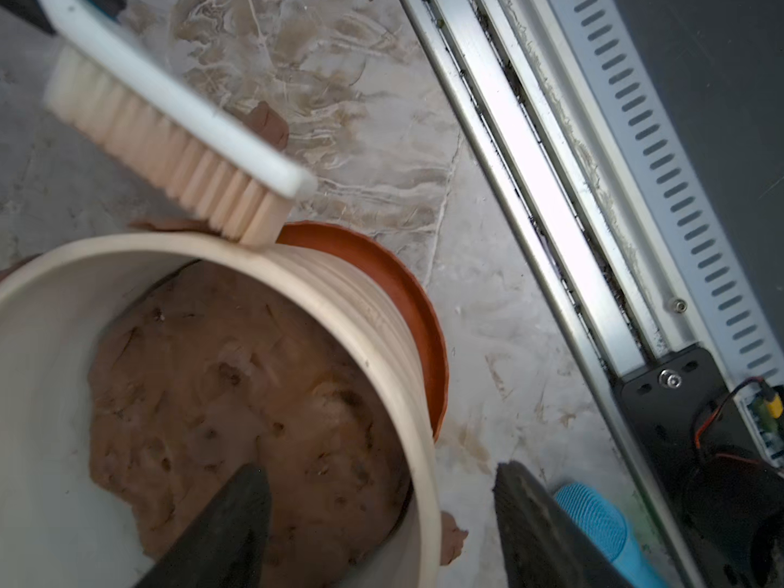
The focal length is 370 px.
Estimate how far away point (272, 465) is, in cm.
17.6
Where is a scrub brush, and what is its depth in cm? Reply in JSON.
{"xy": [114, 94], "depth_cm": 10.9}
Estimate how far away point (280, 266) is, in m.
0.12
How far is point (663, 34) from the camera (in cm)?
26.6
